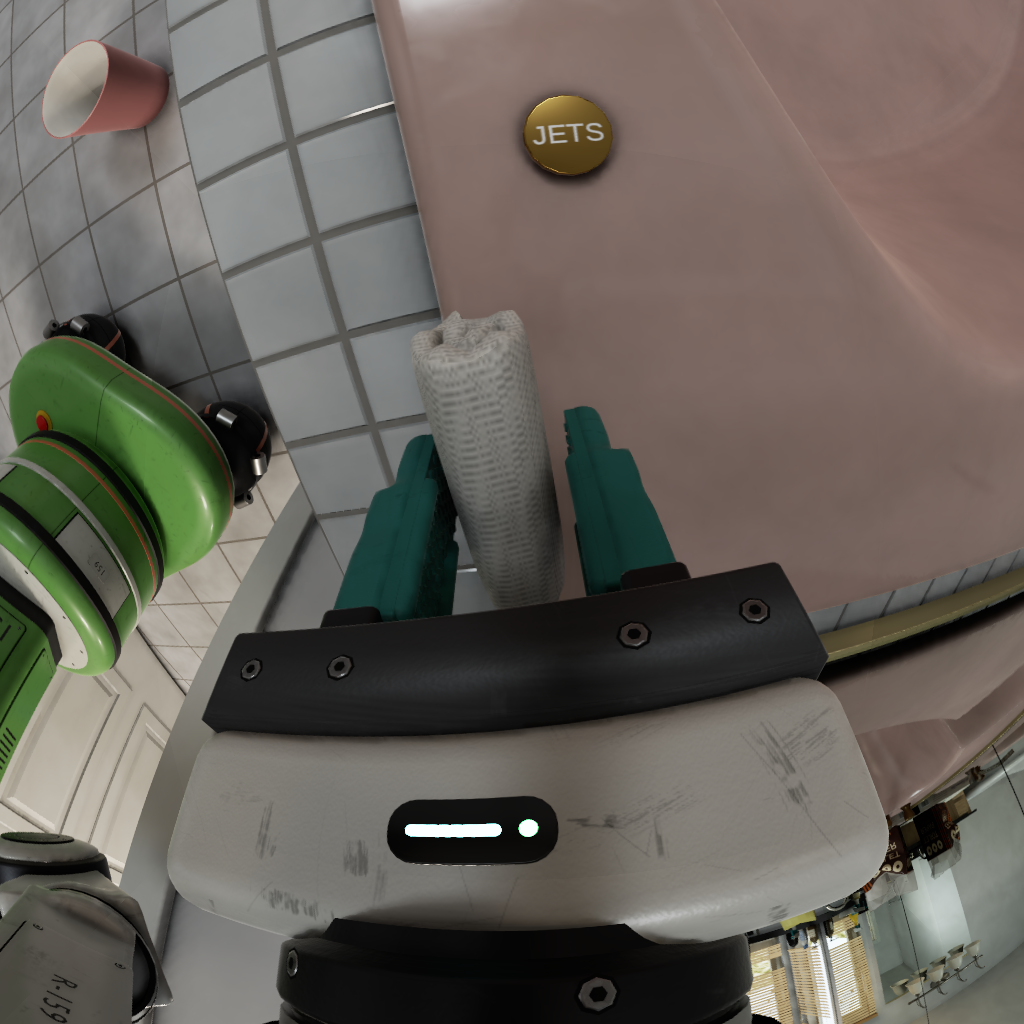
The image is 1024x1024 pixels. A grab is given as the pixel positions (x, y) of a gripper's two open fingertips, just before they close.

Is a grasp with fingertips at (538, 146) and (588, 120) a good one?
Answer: No

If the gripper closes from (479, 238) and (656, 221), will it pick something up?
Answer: No

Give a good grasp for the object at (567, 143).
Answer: [[507, 99], [622, 176]]

